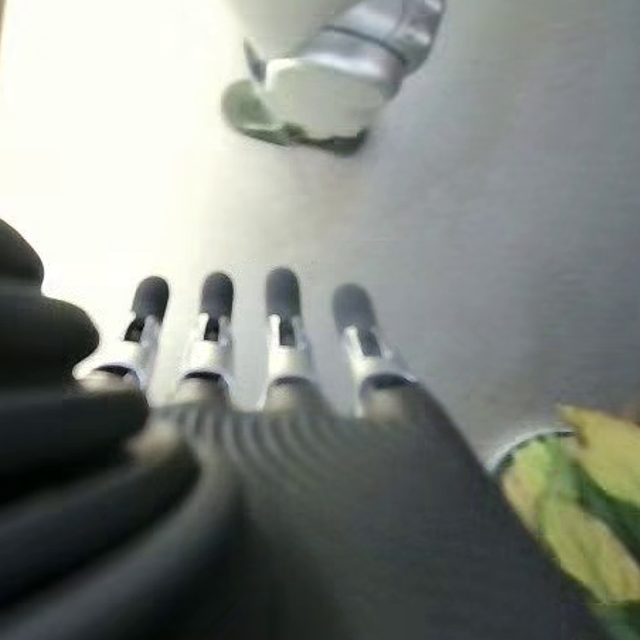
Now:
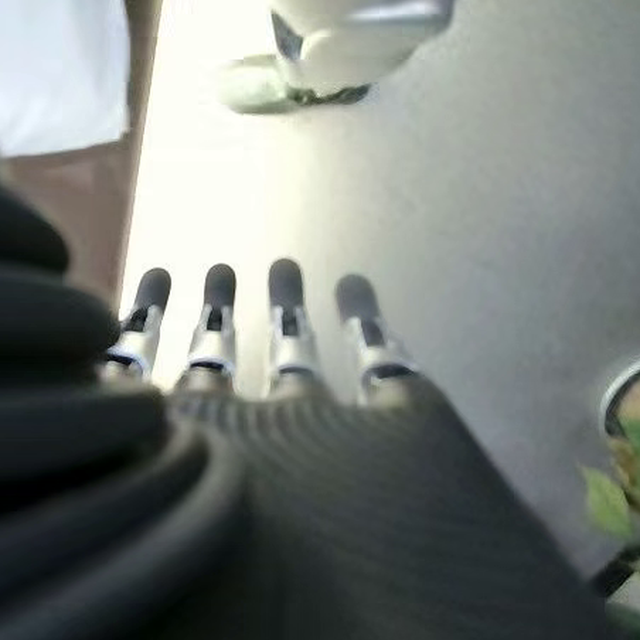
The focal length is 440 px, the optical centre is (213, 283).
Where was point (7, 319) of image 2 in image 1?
on the gripper
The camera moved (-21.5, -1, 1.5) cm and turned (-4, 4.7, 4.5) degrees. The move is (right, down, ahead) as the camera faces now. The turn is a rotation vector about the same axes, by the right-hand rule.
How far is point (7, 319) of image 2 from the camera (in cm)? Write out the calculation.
Same point in image 1: it moves with the camera, so can't triangulate
Depth by eye ≈ 5.9 cm
